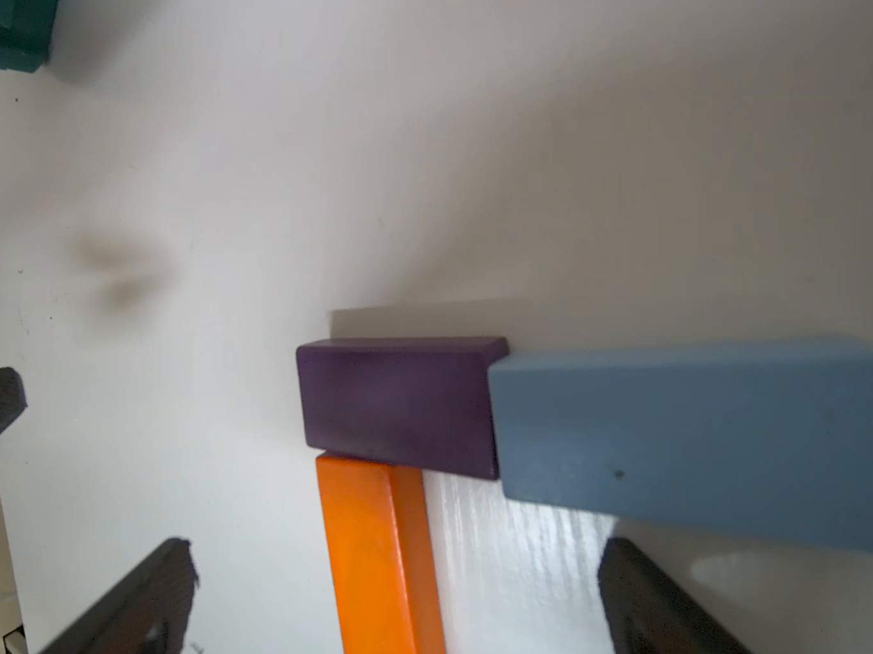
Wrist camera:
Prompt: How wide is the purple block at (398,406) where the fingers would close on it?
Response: 3.1 centimetres

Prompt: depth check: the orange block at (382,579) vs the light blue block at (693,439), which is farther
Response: the orange block

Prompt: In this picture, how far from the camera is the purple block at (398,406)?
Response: 11.2 centimetres

